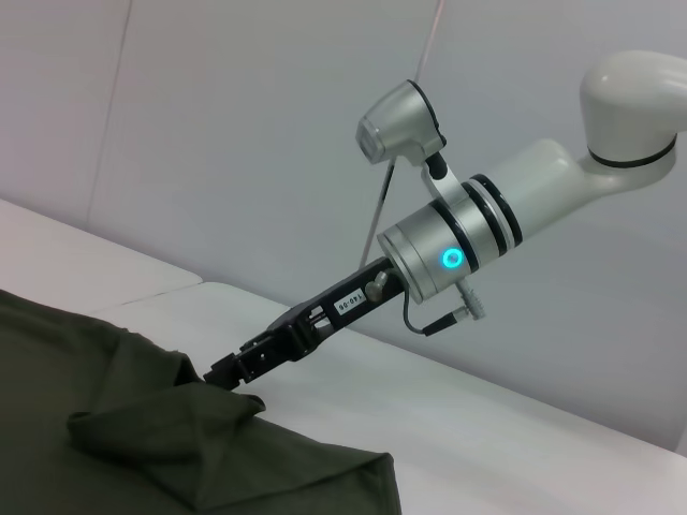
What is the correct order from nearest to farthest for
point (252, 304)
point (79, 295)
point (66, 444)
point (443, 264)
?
1. point (66, 444)
2. point (443, 264)
3. point (79, 295)
4. point (252, 304)

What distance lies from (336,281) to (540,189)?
1.299 feet

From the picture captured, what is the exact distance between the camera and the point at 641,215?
27.72 inches

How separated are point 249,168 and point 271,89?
10.1 centimetres

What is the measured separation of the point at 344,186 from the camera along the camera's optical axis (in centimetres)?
79.5

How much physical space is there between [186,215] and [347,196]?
0.720ft

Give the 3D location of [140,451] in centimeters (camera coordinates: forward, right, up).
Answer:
(39.2, -11.7, -11.3)

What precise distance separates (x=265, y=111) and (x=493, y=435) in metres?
0.466

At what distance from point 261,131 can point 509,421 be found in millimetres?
448

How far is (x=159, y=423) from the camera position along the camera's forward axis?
41.0 centimetres

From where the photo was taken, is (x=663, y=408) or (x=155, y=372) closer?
(x=155, y=372)

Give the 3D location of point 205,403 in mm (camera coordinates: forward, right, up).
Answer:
(433, -86, -94)

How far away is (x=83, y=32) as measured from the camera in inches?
34.04

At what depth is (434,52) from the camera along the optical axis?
74.0 cm

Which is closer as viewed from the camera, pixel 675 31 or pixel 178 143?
pixel 675 31

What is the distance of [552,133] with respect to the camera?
71.6 cm

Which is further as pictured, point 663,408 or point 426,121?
point 663,408

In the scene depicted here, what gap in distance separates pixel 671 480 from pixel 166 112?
27.62 inches

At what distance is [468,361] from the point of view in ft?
2.533

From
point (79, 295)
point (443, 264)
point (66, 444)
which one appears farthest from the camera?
point (79, 295)

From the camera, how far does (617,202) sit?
70.8 centimetres

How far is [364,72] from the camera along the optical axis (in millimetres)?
768

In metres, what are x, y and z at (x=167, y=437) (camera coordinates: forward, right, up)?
(0.406, -0.104, -0.108)
